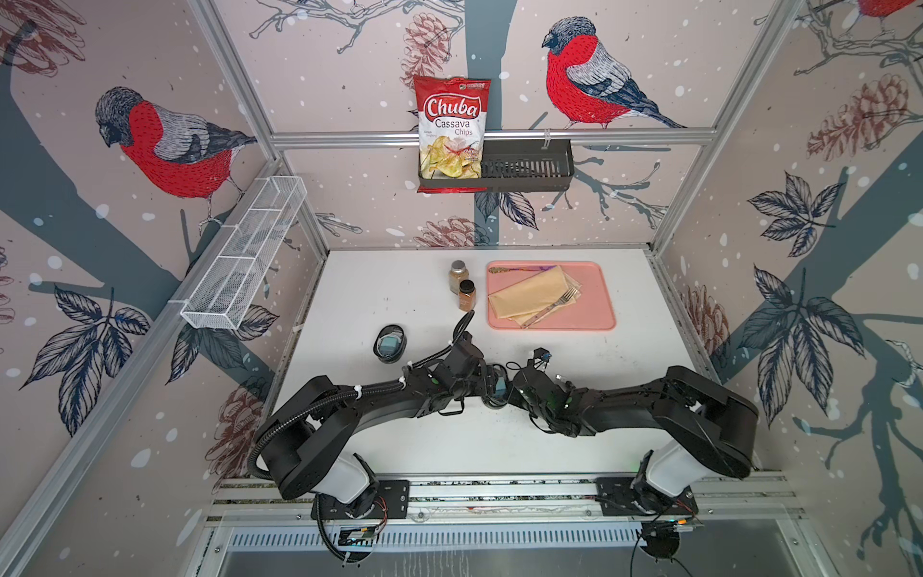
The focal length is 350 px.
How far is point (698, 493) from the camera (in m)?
0.76
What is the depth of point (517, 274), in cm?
115.1
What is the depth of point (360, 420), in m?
0.47
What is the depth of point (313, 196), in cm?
110.1
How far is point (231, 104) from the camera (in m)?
0.84
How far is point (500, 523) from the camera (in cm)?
72.5
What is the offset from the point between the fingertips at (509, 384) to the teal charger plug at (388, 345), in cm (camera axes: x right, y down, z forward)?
-32.7, -9.0, 4.9
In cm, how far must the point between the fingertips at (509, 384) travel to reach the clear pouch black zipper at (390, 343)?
34.2
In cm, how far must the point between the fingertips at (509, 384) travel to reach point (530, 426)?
11.2
